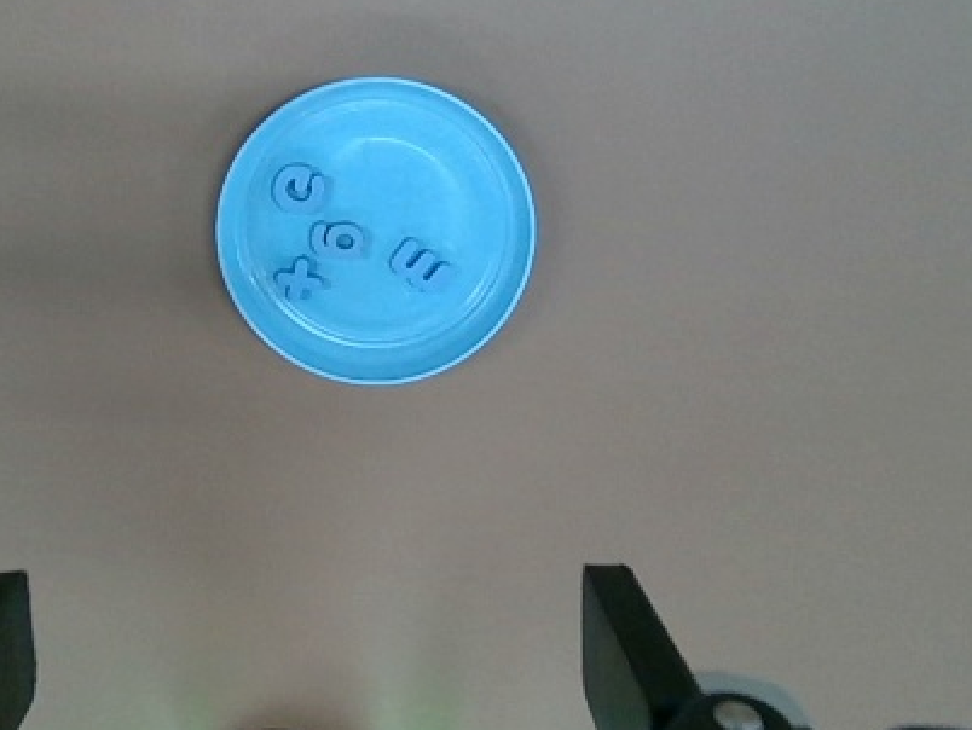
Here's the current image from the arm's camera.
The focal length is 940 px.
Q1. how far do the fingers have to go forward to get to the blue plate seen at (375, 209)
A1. 44.1cm.

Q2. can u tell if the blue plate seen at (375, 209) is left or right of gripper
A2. The blue plate seen at (375, 209)? right.

